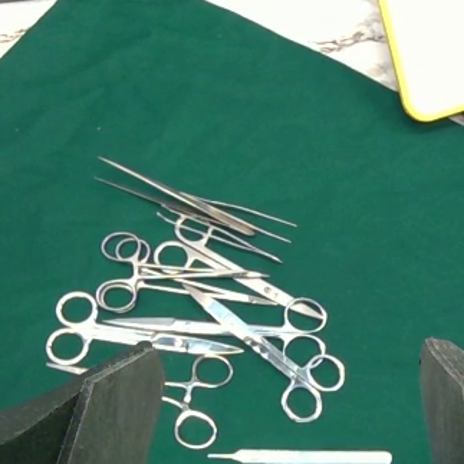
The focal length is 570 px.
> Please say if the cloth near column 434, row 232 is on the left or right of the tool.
right
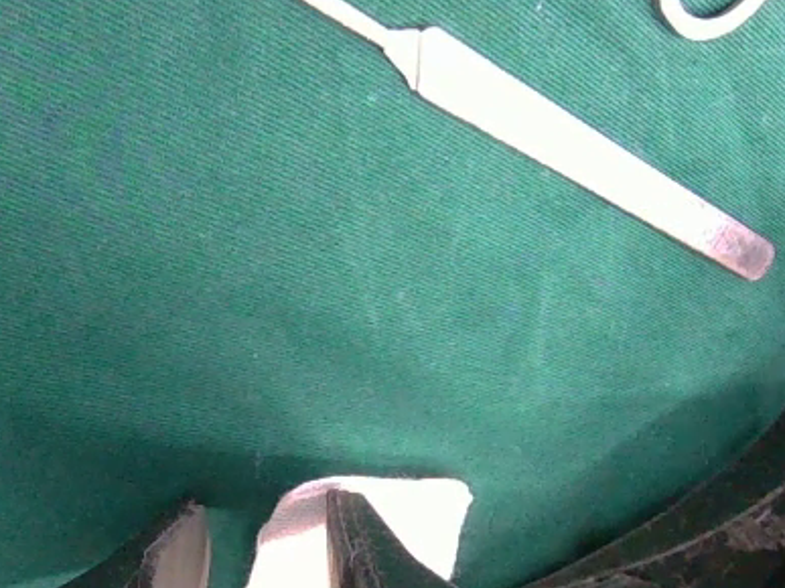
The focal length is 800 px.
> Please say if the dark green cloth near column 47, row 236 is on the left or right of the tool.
left
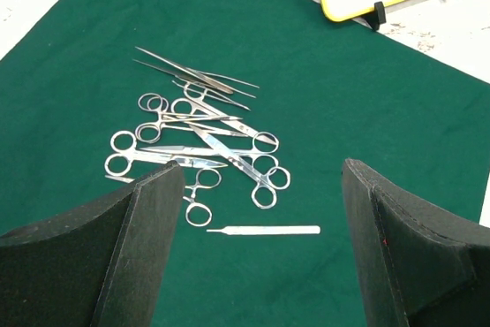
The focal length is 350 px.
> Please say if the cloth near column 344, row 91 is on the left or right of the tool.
right
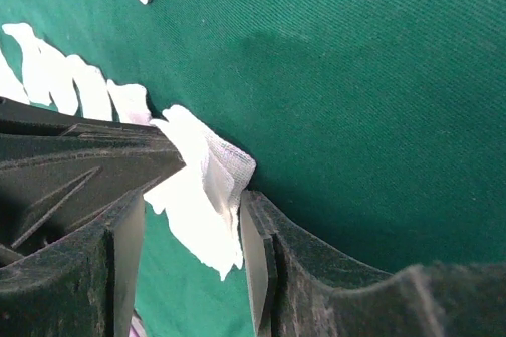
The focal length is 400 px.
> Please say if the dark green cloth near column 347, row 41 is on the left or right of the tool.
right
